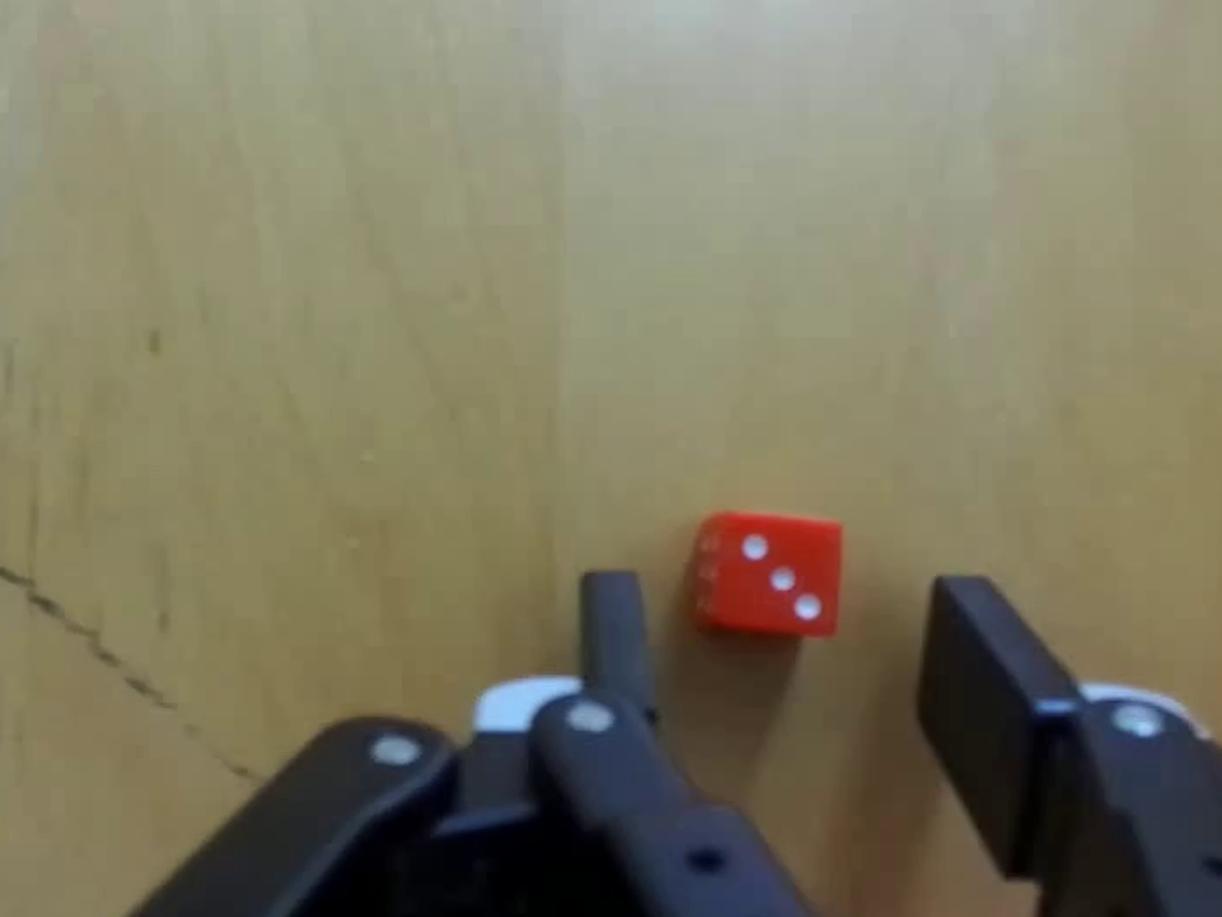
The distance between the lens and the red die is 16.4 cm.
For the red die, the width is 1.9 cm.
